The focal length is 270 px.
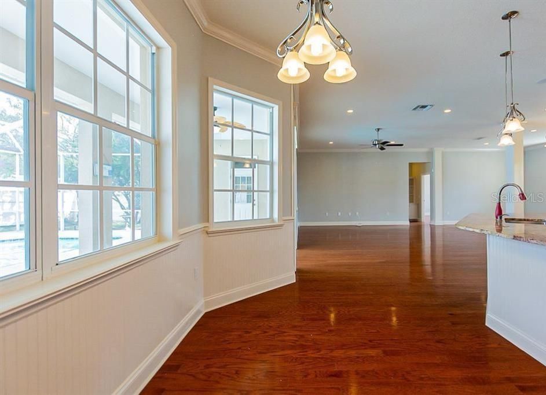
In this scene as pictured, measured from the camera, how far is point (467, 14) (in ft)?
8.16

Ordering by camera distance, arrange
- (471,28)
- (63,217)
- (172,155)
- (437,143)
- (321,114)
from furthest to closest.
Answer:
1. (437,143)
2. (321,114)
3. (471,28)
4. (172,155)
5. (63,217)

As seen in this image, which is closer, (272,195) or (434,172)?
(272,195)

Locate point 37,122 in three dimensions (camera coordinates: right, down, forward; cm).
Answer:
(-95, -31, 111)

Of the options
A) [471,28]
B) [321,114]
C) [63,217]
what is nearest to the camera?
[63,217]

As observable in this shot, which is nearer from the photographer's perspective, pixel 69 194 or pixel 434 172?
pixel 69 194

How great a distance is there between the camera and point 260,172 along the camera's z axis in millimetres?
3311

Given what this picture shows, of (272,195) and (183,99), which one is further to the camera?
(272,195)

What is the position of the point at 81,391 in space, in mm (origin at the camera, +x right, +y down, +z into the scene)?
(-869, 879, 1241)

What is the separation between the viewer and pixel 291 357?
2.01 meters

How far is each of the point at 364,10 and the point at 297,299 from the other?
2.93 m

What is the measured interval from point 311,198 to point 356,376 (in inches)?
339

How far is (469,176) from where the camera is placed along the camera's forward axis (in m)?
10.2

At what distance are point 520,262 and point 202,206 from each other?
106 inches

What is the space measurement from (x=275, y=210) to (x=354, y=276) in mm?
1608

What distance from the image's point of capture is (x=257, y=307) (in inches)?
112

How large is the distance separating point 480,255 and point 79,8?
6.52 m

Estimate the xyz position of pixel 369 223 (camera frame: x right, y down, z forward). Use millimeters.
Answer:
(3614, 980, 10297)

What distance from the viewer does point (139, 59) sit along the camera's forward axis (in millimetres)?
1944

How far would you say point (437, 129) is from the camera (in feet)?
23.5

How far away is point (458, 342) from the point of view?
7.18ft

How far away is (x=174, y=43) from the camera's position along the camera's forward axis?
6.87 feet

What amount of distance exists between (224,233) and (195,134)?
1.04 meters
